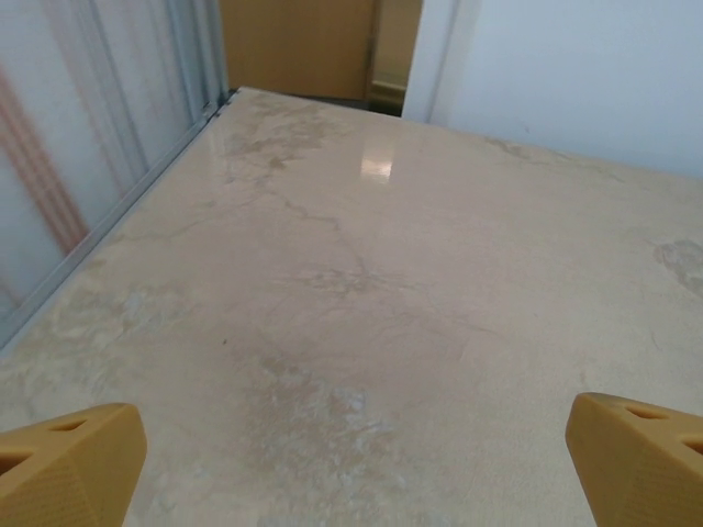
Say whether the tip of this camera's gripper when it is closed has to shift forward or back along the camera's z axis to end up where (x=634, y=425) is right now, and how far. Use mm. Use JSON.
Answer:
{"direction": "back", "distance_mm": 21}

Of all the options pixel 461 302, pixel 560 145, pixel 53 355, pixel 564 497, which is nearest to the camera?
pixel 564 497

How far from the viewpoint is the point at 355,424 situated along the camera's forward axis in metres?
0.255

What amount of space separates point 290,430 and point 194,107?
425 mm

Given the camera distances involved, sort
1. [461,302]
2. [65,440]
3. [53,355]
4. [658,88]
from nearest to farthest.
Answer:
1. [65,440]
2. [53,355]
3. [461,302]
4. [658,88]

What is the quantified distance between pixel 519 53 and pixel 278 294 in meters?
0.407

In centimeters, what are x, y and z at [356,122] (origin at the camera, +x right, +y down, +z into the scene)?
(1.1, -15.8, 49.0)

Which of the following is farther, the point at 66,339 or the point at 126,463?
the point at 66,339

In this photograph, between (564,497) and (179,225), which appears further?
(179,225)

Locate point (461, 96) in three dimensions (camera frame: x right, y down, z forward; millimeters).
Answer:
(148, -212, 549)

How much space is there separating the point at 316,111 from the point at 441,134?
146 millimetres

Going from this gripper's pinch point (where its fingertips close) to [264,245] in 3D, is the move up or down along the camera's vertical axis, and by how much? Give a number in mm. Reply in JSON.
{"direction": "up", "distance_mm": 47}

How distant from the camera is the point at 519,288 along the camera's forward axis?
33.9 centimetres

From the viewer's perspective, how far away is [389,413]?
26.1cm

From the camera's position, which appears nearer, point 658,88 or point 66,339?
point 66,339

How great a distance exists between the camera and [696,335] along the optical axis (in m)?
0.321

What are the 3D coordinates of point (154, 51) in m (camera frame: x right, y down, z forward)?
(-0.196, -0.213, 0.431)

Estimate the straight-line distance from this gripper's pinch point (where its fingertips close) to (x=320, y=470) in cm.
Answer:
16.5

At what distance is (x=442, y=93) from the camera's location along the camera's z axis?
0.553m

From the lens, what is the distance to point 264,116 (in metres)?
0.483

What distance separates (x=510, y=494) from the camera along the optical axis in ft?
0.772

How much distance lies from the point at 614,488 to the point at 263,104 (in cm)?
50.1

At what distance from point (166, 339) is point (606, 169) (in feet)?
1.542

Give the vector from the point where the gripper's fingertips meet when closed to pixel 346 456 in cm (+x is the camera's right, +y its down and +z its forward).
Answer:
(-0.1, 7.7, 14.9)

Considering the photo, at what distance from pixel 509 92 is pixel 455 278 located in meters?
0.314

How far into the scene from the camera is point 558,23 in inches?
18.23

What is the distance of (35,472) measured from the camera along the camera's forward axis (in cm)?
6.5
